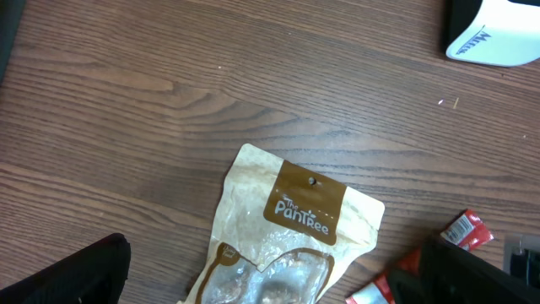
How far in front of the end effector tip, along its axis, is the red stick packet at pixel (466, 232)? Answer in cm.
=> 14.0 centimetres.
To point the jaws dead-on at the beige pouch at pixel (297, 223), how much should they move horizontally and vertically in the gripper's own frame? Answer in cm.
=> 2.4 centimetres right, 9.3 centimetres down.
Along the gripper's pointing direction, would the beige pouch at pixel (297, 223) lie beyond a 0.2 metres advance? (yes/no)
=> No.
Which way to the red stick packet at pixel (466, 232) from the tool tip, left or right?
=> Right.
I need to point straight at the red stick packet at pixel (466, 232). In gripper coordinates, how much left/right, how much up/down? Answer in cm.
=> 19.7 centimetres right, 12.0 centimetres down.
